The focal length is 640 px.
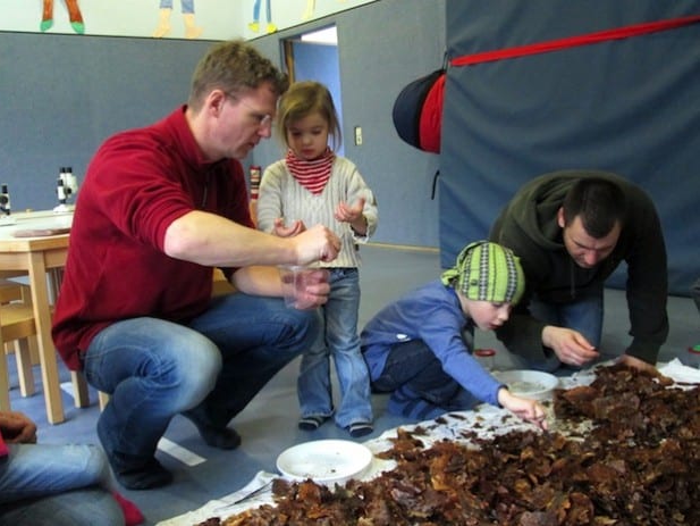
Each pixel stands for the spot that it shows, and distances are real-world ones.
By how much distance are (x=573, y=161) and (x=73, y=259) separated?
3.11m

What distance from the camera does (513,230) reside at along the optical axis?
2.36 m

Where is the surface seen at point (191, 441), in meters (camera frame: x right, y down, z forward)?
(-0.52, 0.58, 2.10)

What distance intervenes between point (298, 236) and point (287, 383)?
3.81ft

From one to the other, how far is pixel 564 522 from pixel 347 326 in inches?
42.3

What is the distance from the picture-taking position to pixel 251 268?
6.79 ft

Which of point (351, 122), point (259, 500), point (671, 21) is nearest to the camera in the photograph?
point (259, 500)

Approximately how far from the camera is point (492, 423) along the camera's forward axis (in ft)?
6.63

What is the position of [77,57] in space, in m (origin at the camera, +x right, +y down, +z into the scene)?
(-2.75, -2.07, 6.49)

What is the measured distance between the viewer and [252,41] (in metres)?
7.26

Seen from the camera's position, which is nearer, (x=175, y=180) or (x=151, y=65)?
(x=175, y=180)

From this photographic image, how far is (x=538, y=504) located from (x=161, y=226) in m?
1.01

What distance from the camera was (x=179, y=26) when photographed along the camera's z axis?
7.09 m

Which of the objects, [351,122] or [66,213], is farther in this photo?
[351,122]

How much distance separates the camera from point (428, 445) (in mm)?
1869

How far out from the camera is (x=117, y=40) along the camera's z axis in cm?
669

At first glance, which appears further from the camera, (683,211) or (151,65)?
(151,65)

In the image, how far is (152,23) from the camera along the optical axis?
6.89m

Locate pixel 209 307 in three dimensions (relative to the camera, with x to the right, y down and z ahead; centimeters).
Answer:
(-44, 14, 203)

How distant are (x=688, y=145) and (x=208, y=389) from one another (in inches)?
118

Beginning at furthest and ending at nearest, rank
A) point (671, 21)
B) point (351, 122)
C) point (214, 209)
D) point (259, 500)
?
point (351, 122) → point (671, 21) → point (214, 209) → point (259, 500)

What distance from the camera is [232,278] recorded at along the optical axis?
211 centimetres

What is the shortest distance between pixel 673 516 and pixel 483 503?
387mm
